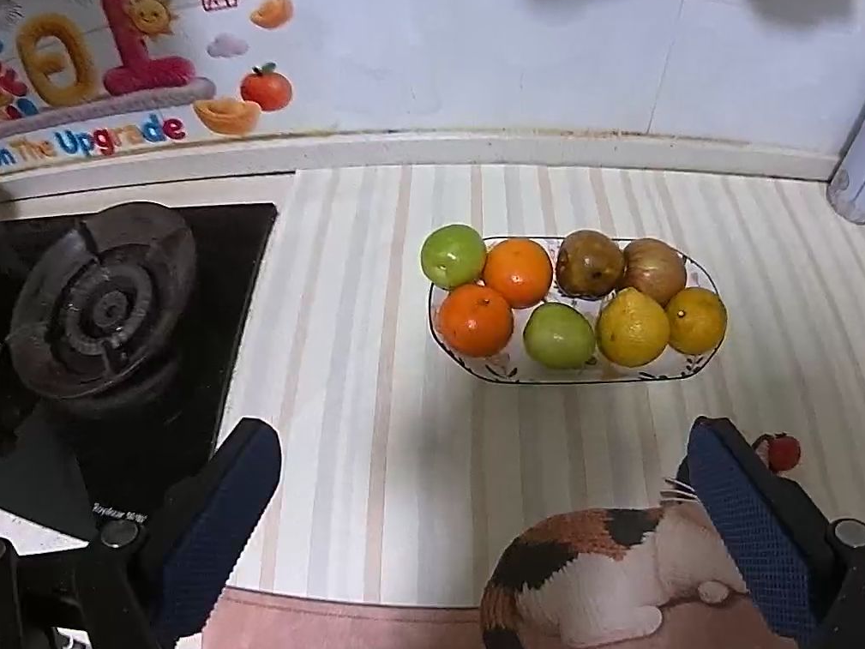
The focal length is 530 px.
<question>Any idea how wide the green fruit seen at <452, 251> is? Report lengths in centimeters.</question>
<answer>5.7 centimeters</answer>
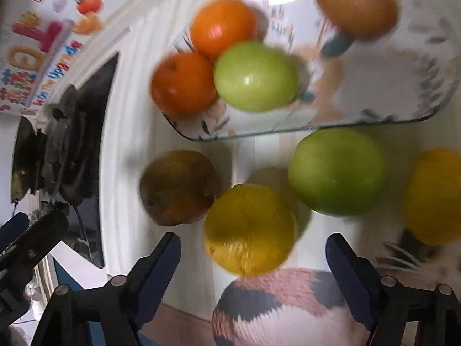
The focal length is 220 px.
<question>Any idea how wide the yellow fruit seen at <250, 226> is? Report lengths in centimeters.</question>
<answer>5.5 centimeters</answer>
